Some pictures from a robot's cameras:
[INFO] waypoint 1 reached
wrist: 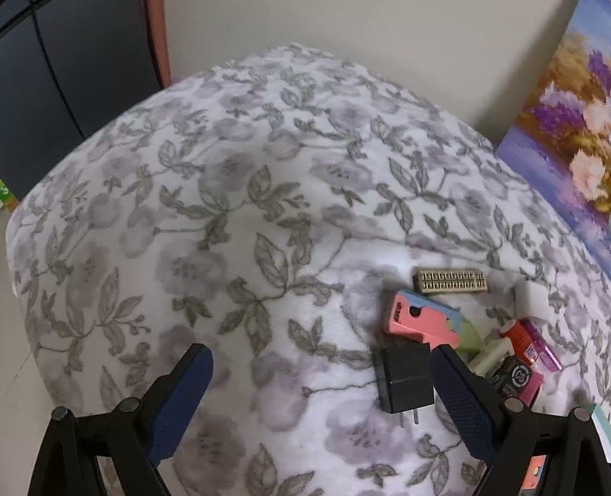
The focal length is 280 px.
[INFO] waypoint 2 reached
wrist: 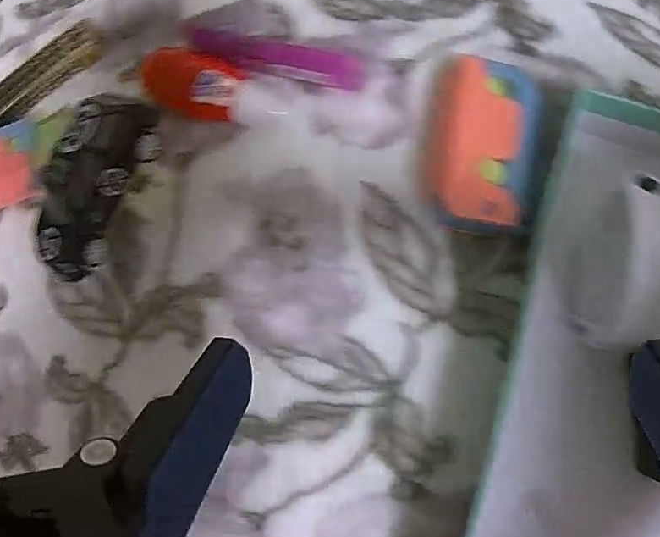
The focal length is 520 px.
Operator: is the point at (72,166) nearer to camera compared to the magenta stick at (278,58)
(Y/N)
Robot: Y
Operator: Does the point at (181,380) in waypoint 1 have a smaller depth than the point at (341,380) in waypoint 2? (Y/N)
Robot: Y
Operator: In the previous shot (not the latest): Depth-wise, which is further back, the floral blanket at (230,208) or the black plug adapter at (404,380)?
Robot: The floral blanket
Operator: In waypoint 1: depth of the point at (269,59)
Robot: 0.462 m
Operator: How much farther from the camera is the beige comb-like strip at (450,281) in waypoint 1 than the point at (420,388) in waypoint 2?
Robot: 0.045 m
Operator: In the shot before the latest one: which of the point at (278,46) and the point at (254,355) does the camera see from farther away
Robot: The point at (278,46)
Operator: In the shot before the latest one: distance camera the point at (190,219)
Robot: 0.266 m
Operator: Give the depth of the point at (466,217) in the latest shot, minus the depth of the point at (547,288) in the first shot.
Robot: -0.060 m
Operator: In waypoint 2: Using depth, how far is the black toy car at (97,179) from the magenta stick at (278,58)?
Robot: 0.093 m
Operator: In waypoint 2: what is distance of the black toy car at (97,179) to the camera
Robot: 0.171 m
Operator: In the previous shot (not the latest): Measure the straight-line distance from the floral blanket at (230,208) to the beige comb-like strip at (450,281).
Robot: 0.228 m
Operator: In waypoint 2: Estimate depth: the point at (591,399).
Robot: 0.177 m
